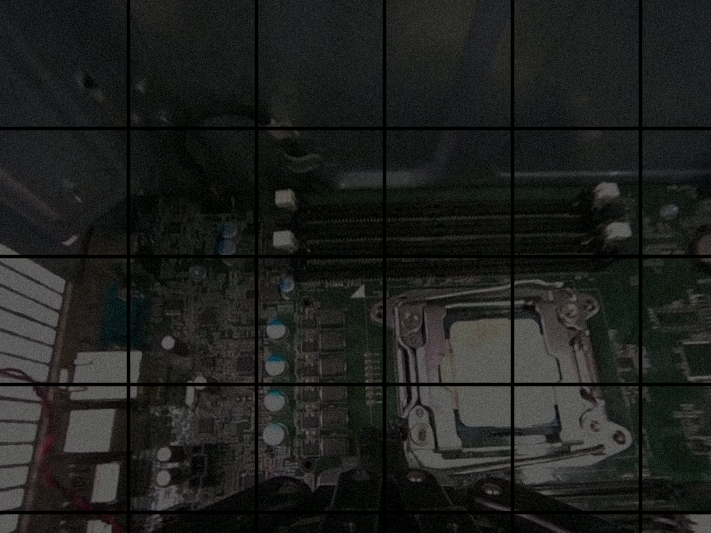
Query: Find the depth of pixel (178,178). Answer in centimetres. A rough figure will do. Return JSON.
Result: {"estimate_cm": 20}
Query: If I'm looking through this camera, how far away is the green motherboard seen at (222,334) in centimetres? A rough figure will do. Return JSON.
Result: {"estimate_cm": 19}
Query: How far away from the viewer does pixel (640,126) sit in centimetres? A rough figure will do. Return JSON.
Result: {"estimate_cm": 18}
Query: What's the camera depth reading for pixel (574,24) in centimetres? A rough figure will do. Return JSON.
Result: {"estimate_cm": 14}
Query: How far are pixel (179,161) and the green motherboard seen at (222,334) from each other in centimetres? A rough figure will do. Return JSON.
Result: {"estimate_cm": 8}
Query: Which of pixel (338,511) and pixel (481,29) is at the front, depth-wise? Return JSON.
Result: {"estimate": "pixel (338,511)"}
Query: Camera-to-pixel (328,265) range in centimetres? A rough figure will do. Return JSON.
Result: {"estimate_cm": 20}
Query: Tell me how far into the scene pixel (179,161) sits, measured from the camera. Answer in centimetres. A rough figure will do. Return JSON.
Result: {"estimate_cm": 19}
